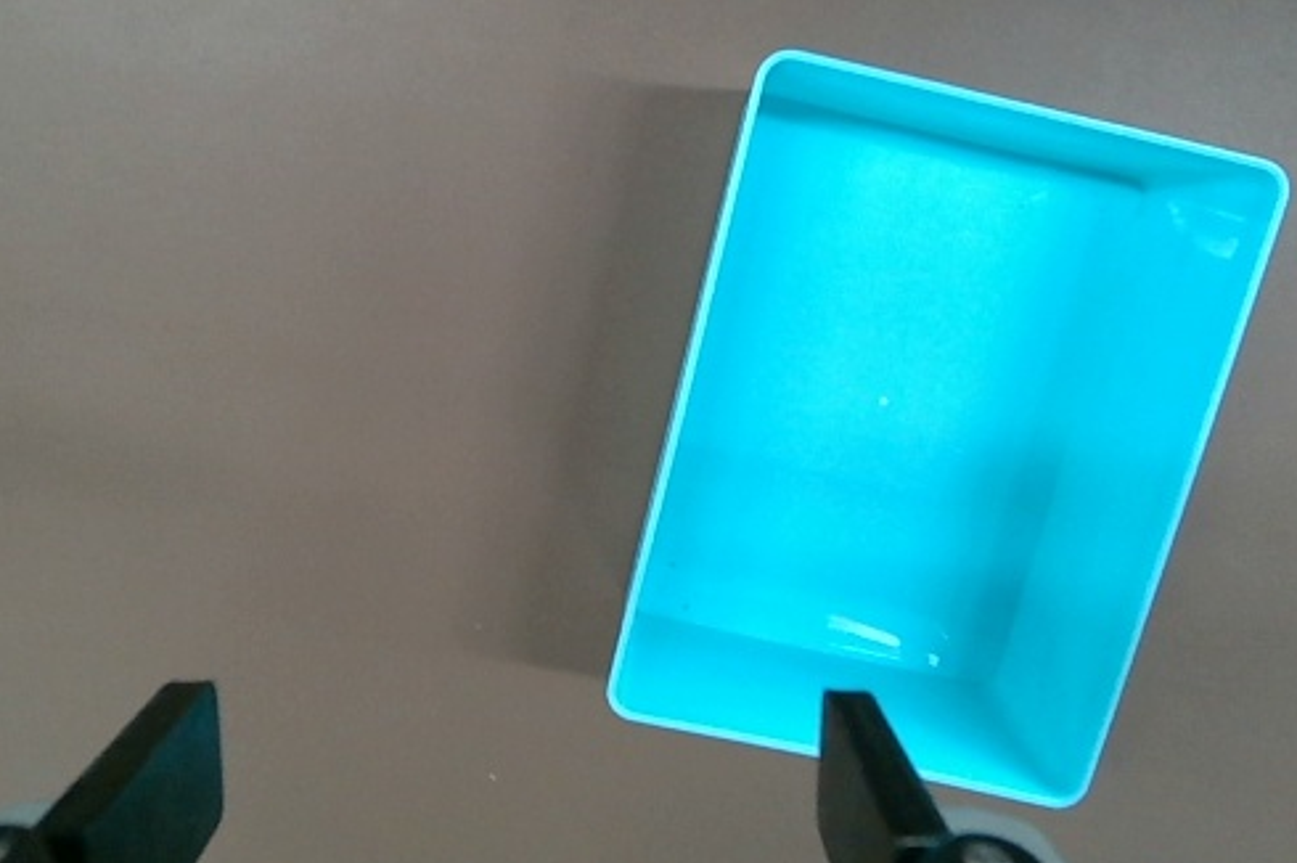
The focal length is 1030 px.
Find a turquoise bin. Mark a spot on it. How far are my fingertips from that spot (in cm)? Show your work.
Where the fingertips would meet: pixel (529, 713), depth ~ 16.4 cm
Turquoise bin: pixel (935, 419), depth ~ 56.7 cm
Ahead = object depth - fingertip depth = 56.7 - 16.4 = 40.3 cm
Right of the fingertips ~ 19.9 cm
Down from the fingertips ~ -1.6 cm
Total distance = sqrt(ahead**2 + right**2 + down**2) = sqrt(40.3**2 + 19.9**2 + (-1.6)**2) = 45.0 cm
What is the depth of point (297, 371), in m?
0.573
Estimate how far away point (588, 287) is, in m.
0.561
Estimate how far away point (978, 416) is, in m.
0.567
